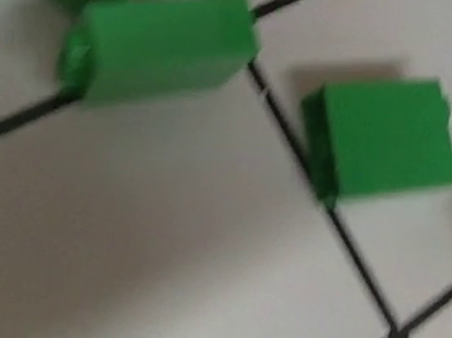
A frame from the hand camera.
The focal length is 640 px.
Operator: Which border of the frame, right or left, lies nearest the green plastic block located at x=135, y=49?
Robot: left
Operator: If this photo is mirrored horizontally, which side of the green lego located at x=375, y=133 will the green plastic block located at x=135, y=49 be on, left or right?
Robot: right
